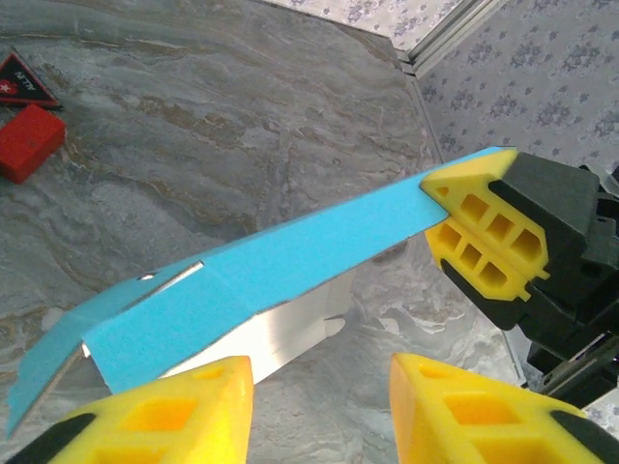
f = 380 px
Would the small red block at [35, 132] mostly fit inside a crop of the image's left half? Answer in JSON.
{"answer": "yes"}
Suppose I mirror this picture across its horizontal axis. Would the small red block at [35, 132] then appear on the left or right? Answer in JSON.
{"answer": "left"}
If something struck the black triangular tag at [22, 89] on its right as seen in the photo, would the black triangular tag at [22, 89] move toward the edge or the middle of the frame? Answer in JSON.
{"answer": "the edge"}
